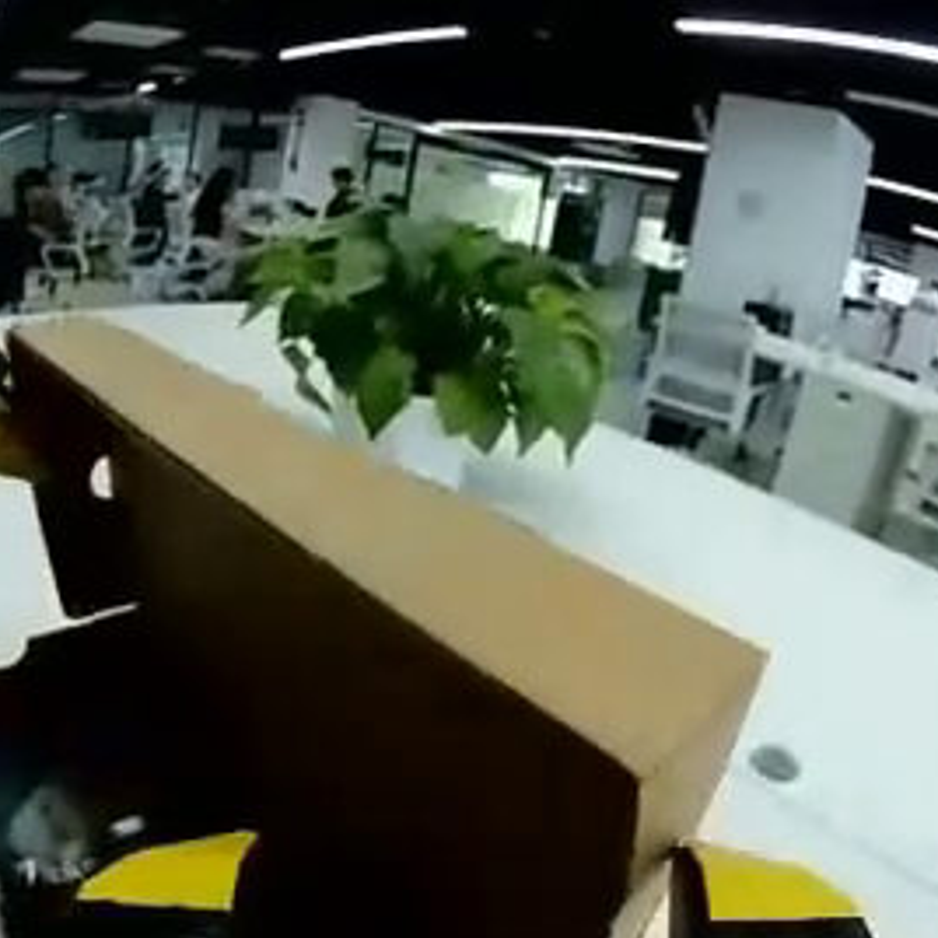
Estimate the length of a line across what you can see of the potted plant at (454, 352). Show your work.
True size ~ 34.9 cm
Edges: (250, 266), (592, 410)
Apparent size = sqrt((592 - 250)**2 + (410 - 266)**2) = 371 px
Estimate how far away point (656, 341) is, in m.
3.284
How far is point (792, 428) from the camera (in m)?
2.938
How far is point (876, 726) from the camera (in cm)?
50.8
